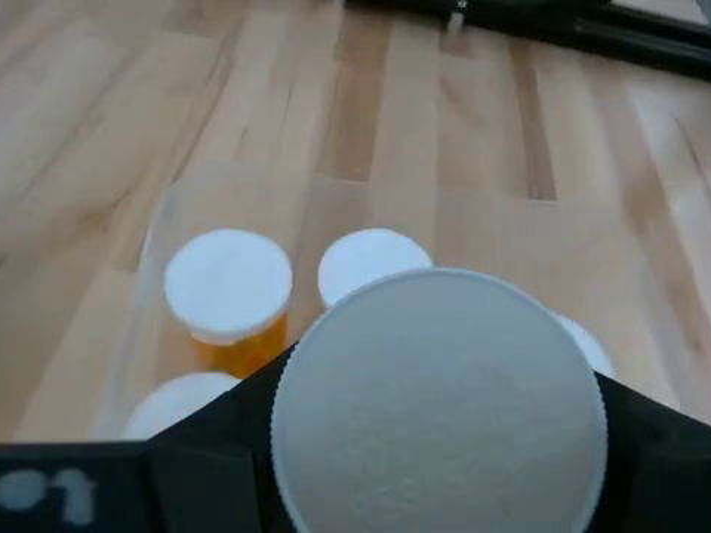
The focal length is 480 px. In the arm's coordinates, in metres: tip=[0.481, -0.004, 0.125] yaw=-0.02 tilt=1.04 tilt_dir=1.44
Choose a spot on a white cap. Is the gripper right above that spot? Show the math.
White cap: pixel (439, 400)
Spot straight below the gripper: (347, 495)
Gap right in the image ≈ -0.007 m (measured parallel to the ground, though from here the point appears right of the landing spot)
Gap up in the image ≈ -0.026 m (measured parallel to the ground, though from here the point appears above the landing spot)
Image right, in the arm's axes = (cos(yaw), sin(yaw)) = (cos(-0.02), sin(-0.02)) = (1.000, -0.020)
Image up, in the arm's axes = (-sin(yaw), cos(yaw)) = (0.020, 1.000)
Move = gap right × image right + gap up × image up = -0.007 × (1.000, -0.020) + (-0.026) × (0.020, 1.000) = (-0.008, -0.026) m
New position = tip + move = (0.481, -0.004) + (-0.008, -0.026) = (0.473, -0.030) m
Distance to move = √((-0.008)² + (-0.026)²) = 0.027 m
Lined up (within 0.02 m)? 0.027 ≥ 0.02, so no
